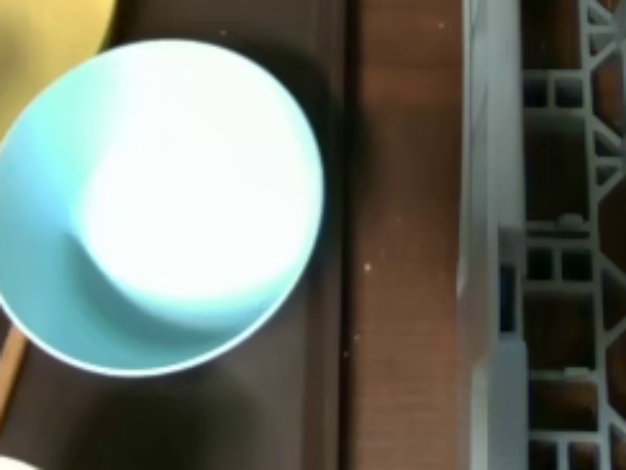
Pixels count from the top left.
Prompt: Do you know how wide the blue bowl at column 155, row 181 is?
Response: 0.119 m

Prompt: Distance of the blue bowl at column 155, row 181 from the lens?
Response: 0.325 m

